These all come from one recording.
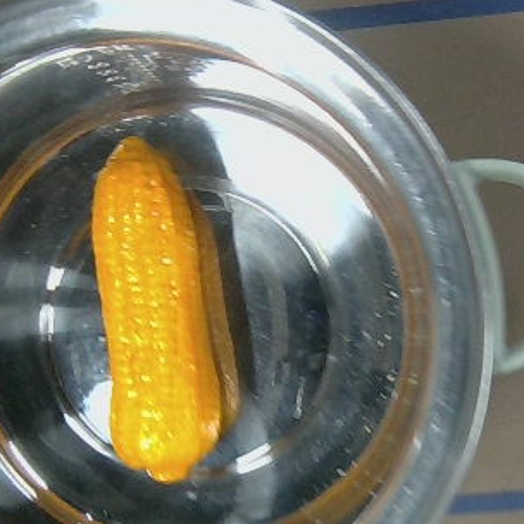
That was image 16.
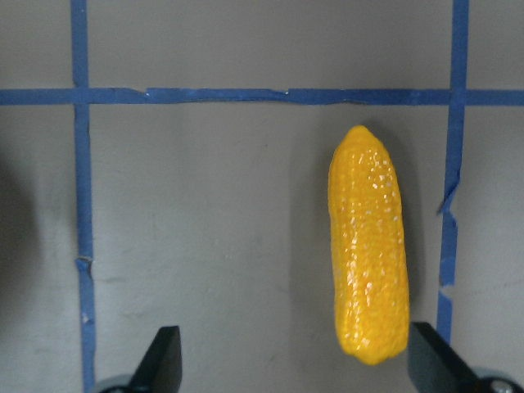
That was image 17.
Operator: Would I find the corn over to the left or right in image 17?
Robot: right
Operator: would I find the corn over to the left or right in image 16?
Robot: left
